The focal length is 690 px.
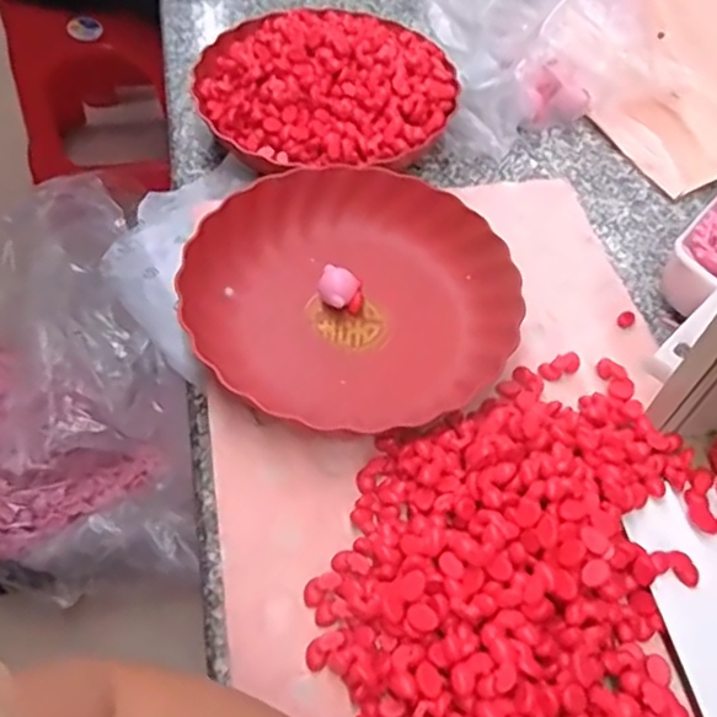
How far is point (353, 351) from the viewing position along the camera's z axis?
0.52 metres

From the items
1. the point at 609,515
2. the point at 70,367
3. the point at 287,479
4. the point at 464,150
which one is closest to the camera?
the point at 609,515

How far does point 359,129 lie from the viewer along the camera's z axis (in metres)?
0.59

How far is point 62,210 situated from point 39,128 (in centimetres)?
40.4

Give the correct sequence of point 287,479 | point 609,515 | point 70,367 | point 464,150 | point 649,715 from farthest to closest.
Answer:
point 70,367 > point 464,150 > point 287,479 > point 609,515 > point 649,715

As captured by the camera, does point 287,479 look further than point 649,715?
Yes

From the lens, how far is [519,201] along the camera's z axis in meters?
0.63

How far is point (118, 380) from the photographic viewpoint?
1.09 m

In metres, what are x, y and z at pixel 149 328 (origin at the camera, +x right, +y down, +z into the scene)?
(-0.158, -0.022, 0.526)

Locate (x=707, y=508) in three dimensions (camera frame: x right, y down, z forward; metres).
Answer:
(0.225, 0.097, 0.437)

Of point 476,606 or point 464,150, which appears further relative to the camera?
point 464,150

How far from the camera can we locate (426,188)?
0.56 m

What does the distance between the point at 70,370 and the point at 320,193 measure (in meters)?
0.65

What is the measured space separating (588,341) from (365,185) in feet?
0.73

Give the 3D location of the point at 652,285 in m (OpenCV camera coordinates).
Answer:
(0.249, -0.061, 0.577)

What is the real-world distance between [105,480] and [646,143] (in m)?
0.90

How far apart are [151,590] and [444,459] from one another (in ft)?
2.31

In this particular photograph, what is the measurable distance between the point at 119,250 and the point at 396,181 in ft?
0.76

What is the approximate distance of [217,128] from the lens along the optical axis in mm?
601

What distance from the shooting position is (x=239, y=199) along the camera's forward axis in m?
0.54

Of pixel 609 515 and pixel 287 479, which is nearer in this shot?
pixel 609 515

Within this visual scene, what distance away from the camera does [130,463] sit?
1135mm

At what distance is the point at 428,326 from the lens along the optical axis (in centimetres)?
53.3
